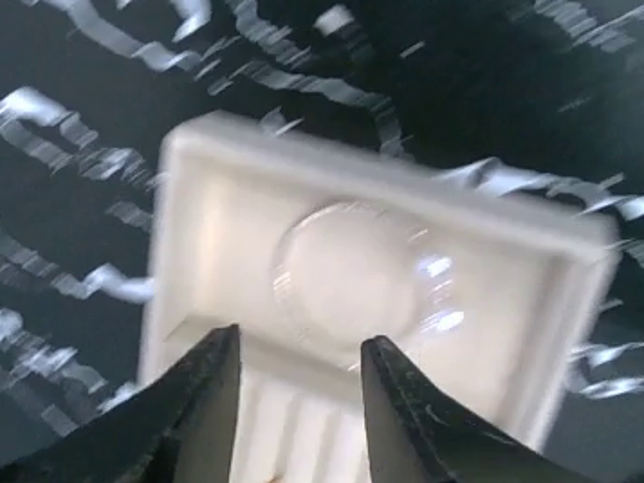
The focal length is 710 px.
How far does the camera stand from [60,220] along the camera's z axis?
0.898 feet

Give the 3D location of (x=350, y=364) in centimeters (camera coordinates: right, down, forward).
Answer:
(1.0, 4.4, 25.1)

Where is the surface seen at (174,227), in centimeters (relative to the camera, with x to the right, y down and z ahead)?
(-5.0, -0.4, 23.6)

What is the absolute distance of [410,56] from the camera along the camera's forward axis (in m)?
0.215

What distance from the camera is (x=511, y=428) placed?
23.4 centimetres

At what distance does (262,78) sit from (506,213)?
0.292 ft

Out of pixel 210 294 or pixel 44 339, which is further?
pixel 44 339

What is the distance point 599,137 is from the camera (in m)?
0.207

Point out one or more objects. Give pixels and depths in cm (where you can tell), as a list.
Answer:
- beige tray [549,296]: 22.0 cm
- pale hoop [350,274]

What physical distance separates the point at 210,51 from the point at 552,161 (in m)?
0.115

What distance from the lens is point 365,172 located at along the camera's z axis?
21.8cm

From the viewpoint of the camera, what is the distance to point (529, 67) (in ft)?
0.676

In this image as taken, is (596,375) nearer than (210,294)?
Yes

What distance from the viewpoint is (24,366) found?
30.5cm

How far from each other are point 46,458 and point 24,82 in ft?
0.696

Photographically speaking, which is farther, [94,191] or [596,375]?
[94,191]

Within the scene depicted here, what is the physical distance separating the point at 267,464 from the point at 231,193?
0.343ft

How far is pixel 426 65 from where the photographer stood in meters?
0.214
